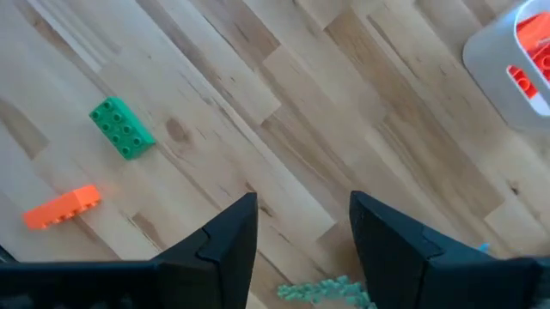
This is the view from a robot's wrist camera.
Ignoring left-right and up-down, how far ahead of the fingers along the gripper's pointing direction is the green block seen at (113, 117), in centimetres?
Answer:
19.4 centimetres
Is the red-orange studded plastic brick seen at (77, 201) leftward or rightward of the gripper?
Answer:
left
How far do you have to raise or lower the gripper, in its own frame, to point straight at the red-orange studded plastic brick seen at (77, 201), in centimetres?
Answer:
down by 9.4 centimetres
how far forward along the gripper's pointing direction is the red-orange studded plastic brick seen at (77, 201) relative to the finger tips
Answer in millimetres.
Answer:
161 millimetres
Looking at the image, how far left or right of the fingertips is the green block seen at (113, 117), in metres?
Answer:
left by 0.188 metres
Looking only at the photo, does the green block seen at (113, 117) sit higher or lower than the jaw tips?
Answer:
higher
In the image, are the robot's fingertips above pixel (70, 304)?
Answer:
yes
